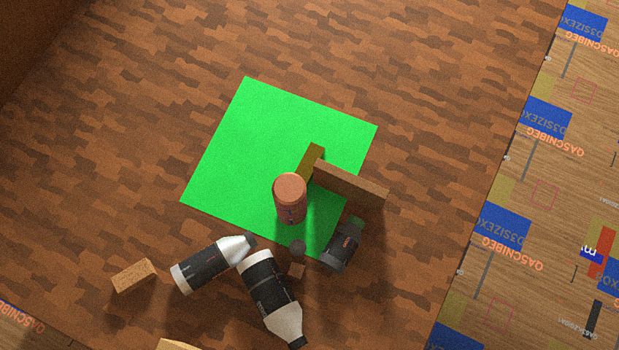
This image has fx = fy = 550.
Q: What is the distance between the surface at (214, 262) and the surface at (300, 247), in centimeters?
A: 14
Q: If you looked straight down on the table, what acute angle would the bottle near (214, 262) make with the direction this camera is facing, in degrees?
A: 60
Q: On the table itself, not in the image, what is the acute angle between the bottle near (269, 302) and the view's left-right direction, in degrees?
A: 61
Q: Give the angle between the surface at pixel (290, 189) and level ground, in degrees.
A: 0
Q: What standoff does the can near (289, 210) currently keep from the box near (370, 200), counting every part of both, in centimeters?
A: 4
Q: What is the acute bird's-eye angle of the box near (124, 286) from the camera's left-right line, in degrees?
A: 32
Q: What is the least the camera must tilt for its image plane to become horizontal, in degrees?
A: 19
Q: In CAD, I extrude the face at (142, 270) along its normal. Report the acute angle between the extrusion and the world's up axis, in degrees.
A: 0
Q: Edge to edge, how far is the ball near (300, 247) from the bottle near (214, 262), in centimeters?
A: 5
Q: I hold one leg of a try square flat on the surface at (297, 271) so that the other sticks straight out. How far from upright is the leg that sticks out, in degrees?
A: 0
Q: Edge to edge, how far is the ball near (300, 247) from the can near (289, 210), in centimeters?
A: 3
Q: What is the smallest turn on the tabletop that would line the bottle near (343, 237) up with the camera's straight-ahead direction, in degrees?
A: 32
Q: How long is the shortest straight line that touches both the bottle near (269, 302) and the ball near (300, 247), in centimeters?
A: 3
